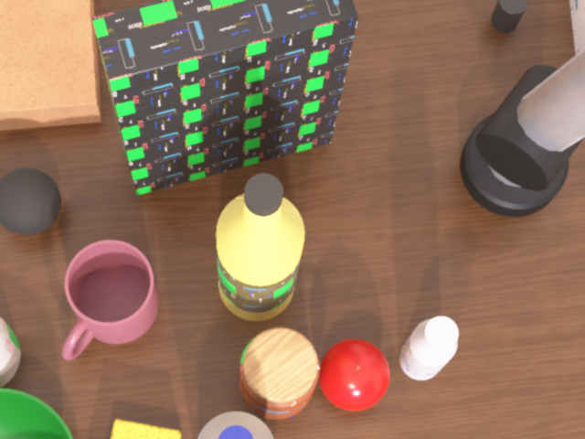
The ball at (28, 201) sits 1.20 meters from the camera.
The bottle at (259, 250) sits 1.04 meters from the camera.
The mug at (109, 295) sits 1.24 meters from the camera.
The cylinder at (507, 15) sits 1.31 meters from the camera.
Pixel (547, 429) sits 1.23 meters from the camera.
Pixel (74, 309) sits 1.15 meters from the camera.
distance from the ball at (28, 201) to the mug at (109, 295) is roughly 0.12 meters
